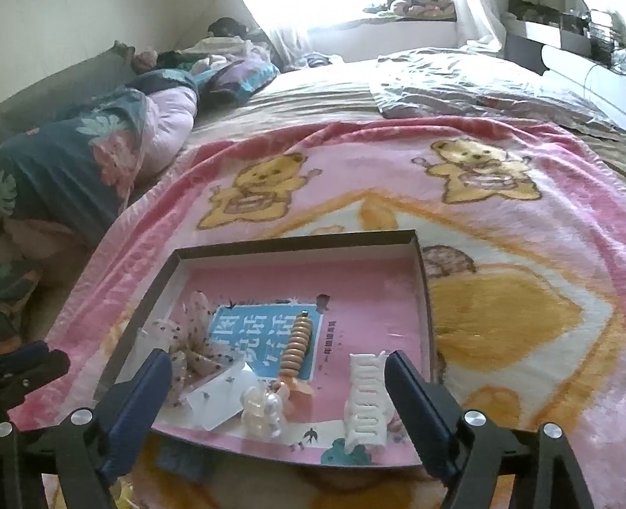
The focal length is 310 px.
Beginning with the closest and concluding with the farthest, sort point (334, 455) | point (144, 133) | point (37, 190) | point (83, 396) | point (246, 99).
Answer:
1. point (334, 455)
2. point (83, 396)
3. point (37, 190)
4. point (144, 133)
5. point (246, 99)

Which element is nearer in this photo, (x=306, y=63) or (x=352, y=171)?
(x=352, y=171)

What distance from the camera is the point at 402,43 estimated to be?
209.5 centimetres

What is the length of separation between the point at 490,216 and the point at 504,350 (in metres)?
0.19

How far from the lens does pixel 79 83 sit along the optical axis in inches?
46.15

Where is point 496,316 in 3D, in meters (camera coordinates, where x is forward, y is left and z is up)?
(0.252, -0.177, -0.055)

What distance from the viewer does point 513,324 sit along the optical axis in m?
0.24

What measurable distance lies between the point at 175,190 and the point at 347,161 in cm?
34.8

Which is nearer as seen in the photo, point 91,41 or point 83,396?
point 83,396

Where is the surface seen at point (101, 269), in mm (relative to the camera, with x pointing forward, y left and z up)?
(454, 374, -21)

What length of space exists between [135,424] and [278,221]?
1.220ft

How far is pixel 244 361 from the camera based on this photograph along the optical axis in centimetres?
26.4

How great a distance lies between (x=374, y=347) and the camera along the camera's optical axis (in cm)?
25.8

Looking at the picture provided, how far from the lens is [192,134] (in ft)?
3.12

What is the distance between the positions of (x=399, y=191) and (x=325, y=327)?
242mm

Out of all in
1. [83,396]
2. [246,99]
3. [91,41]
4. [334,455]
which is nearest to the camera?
[334,455]

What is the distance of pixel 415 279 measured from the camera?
299mm

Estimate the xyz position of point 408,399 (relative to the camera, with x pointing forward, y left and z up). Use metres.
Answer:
(0.099, -0.036, -0.051)

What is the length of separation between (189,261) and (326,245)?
18.4 centimetres

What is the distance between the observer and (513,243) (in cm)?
30.8

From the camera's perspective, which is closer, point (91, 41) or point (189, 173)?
point (189, 173)

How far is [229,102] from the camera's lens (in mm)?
1101

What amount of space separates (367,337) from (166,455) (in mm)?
201
